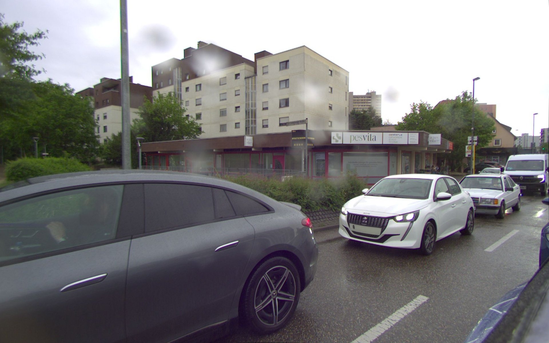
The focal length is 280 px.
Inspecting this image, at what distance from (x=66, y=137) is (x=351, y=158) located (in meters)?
39.4

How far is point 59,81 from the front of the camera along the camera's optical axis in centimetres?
635

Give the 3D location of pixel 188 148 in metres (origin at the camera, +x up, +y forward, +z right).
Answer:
(2.04, 30.42, -8.87)

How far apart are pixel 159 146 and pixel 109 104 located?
34.5m

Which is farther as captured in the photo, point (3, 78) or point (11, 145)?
point (11, 145)

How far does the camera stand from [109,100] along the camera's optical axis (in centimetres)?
5945

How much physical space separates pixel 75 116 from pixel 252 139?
2912 centimetres

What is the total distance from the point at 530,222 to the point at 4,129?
4883 centimetres

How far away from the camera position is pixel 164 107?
142 feet

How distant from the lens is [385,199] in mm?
5622

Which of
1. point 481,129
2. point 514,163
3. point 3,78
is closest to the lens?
point 3,78

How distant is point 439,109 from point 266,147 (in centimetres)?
3173

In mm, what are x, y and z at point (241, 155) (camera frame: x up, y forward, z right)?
(1155, 27426, -2858)

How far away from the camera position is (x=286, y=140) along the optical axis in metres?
22.3

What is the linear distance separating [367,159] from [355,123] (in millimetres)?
47120

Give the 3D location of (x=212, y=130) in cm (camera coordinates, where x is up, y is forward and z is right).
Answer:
(682, 5291, -1082)

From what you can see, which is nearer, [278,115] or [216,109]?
[278,115]

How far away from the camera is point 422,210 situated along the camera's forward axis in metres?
5.00

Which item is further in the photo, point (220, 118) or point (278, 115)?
point (220, 118)

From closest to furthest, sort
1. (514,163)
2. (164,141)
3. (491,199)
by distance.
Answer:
(491,199), (514,163), (164,141)

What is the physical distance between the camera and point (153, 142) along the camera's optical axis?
34757 mm

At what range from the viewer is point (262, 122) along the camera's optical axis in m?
45.4

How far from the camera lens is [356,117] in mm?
67734
